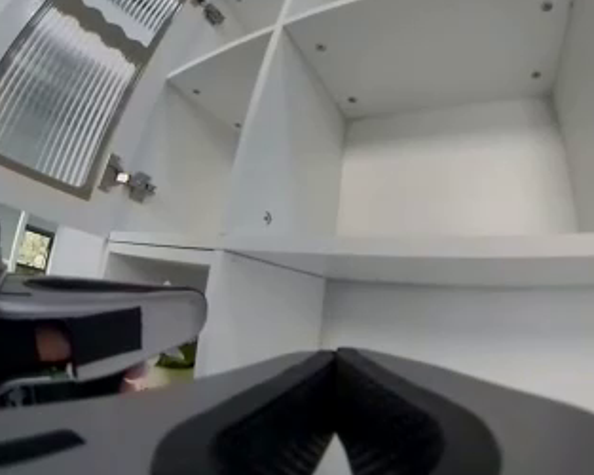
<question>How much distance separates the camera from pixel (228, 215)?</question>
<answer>approx. 29cm</answer>
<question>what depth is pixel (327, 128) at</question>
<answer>approx. 46cm</answer>
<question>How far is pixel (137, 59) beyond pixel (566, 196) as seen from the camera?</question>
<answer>approx. 13cm</answer>
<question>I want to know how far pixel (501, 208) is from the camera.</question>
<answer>approx. 35cm</answer>
